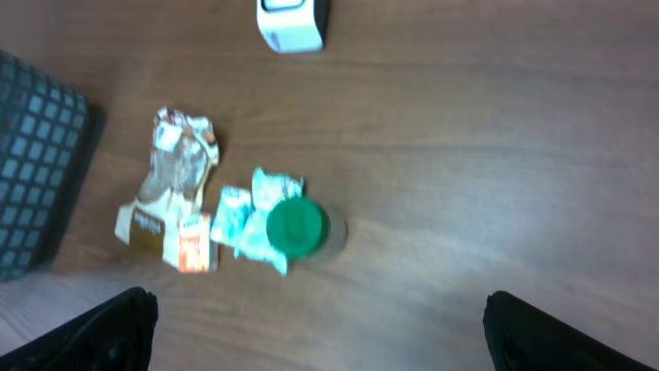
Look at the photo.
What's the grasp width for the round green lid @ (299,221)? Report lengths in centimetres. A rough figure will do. 7cm.
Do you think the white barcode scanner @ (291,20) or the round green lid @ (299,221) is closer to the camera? The round green lid.
